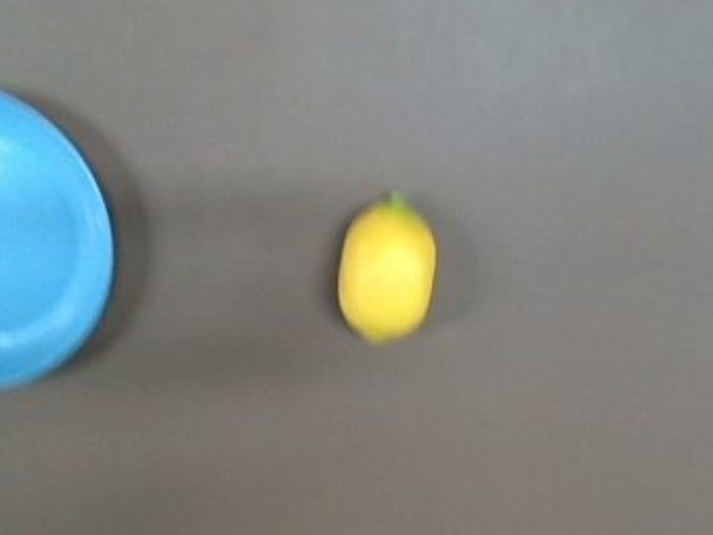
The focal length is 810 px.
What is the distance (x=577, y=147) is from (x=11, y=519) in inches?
18.77

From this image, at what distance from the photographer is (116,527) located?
59.0 centimetres

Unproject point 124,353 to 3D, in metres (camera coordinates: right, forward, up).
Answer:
(-0.159, 0.567, -0.060)

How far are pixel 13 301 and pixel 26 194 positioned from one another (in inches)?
2.84

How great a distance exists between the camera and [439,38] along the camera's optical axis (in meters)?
0.520

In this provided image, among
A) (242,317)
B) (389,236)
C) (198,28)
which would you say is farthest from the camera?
(242,317)

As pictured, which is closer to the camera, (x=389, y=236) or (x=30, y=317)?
(x=389, y=236)

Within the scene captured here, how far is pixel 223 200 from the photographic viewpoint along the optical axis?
1.788ft

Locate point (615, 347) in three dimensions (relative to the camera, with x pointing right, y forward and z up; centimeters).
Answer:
(18.0, 55.2, -5.5)

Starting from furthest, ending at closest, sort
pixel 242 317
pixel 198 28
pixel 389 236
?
pixel 242 317, pixel 198 28, pixel 389 236

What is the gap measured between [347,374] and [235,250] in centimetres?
11.4

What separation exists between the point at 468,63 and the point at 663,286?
0.200m

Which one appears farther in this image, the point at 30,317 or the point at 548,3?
the point at 30,317

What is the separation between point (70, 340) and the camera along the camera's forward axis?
0.541 m

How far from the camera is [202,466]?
58.0cm

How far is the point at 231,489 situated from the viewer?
582 mm

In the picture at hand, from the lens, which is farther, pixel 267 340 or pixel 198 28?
pixel 267 340

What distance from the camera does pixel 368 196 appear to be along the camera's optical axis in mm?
541

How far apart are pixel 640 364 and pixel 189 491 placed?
0.332 metres

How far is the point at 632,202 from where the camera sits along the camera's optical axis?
53.4 centimetres

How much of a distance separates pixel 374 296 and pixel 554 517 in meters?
0.225

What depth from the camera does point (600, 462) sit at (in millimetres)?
568

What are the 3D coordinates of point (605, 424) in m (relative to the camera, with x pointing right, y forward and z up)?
(0.176, 0.563, -0.111)
